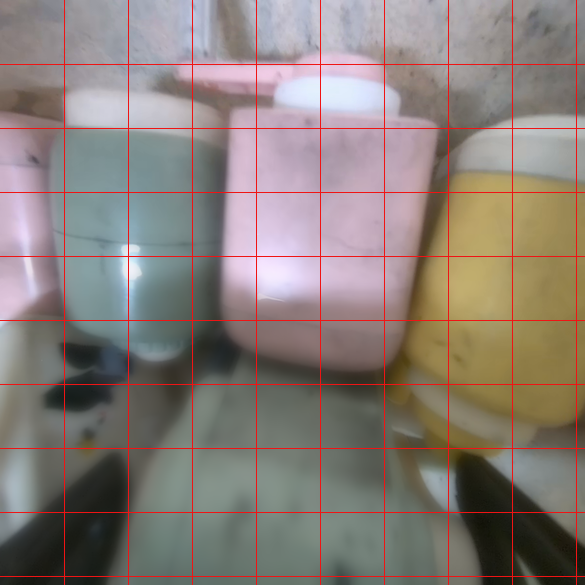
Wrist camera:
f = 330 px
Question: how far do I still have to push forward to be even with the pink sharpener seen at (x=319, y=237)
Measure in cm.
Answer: Roughly 1.4 centimeters.

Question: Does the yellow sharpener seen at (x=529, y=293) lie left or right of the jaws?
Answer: Going by the photo, right.

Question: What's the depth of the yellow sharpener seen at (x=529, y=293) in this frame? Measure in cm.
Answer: I'd say 7.3 centimeters.

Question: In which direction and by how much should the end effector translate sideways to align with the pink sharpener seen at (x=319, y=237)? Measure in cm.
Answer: Looks like 0.9 centimeters right.

